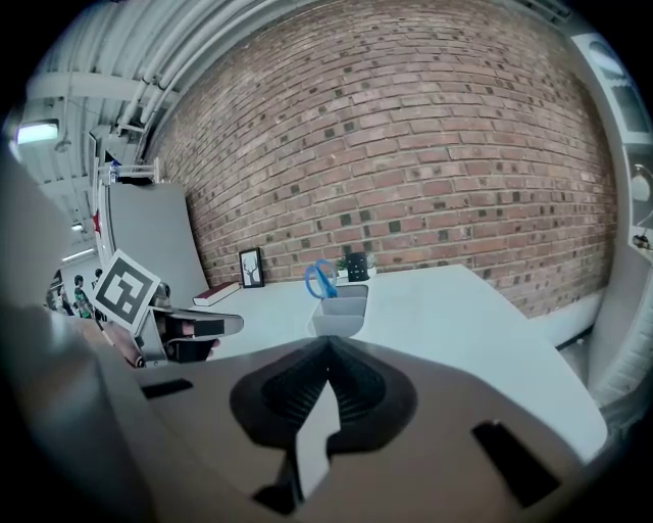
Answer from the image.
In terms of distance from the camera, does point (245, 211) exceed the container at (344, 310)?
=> yes
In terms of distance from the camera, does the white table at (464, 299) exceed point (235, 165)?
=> no
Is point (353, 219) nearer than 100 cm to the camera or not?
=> yes
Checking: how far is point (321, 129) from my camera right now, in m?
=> around 0.513 m
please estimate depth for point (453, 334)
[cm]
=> around 22.2 cm
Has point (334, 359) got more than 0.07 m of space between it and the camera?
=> yes
